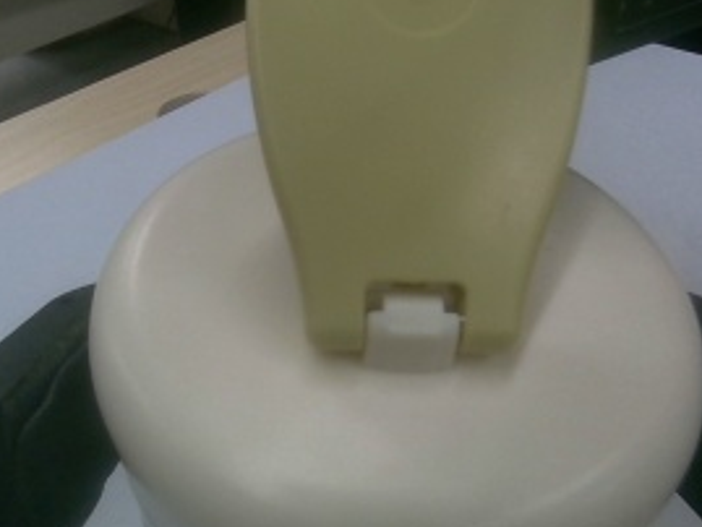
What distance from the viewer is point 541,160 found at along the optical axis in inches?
2.10

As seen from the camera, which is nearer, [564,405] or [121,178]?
[564,405]

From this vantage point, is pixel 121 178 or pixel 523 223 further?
pixel 121 178

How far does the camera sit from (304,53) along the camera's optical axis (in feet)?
0.17

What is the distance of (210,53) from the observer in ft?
1.40

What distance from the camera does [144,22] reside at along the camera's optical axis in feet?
6.44

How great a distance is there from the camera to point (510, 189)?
54 mm

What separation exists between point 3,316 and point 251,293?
191 mm

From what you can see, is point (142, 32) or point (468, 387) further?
point (142, 32)

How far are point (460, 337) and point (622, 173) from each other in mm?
274

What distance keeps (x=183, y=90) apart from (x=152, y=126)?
0.289ft

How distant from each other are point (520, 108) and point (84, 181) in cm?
26.0

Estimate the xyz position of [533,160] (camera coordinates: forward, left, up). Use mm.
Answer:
(53, -17, 9)

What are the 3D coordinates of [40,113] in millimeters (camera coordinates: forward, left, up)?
(353, 200, 97)

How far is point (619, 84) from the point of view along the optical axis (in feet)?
1.19

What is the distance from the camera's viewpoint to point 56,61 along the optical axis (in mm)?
1752

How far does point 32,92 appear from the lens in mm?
1614
